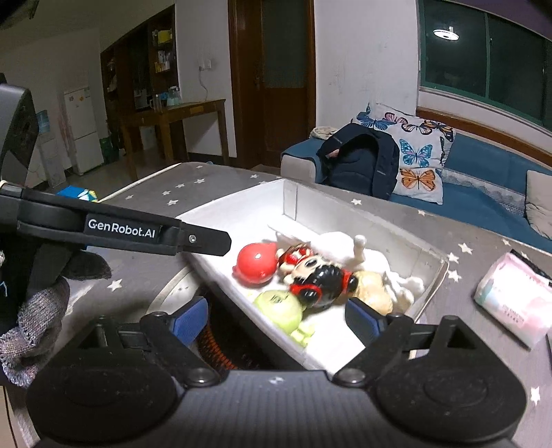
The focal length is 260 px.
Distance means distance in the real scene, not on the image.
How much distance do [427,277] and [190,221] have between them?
30.8 cm

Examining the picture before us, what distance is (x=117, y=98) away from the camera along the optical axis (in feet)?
10.687

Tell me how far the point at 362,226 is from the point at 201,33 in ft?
9.247

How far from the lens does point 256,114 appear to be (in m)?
2.382

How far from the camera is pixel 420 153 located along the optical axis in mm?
1257

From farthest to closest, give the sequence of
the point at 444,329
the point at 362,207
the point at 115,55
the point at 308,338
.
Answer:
the point at 115,55 → the point at 362,207 → the point at 308,338 → the point at 444,329

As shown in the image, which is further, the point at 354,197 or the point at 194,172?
the point at 194,172

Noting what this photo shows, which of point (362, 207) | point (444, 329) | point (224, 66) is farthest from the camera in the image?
point (224, 66)

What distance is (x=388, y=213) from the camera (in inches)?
18.11

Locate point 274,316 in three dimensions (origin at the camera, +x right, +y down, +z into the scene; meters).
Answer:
(0.000, 0.066, 0.215)

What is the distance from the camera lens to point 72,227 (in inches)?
3.32

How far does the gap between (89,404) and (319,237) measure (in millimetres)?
297

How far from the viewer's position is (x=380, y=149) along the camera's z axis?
1.082 m

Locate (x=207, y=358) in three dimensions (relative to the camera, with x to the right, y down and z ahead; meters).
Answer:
(-0.069, 0.121, 0.236)

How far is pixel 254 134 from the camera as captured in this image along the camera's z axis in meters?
2.491

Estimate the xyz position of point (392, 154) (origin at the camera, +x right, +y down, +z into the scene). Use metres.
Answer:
(0.555, -0.401, 1.075)

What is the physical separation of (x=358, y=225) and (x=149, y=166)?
3400mm

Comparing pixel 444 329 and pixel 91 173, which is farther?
pixel 91 173

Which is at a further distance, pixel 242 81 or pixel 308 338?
pixel 242 81

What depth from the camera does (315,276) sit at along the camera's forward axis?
24.6 centimetres

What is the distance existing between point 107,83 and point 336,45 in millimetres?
4039

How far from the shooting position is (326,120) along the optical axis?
187.7cm

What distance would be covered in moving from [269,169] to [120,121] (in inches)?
66.22
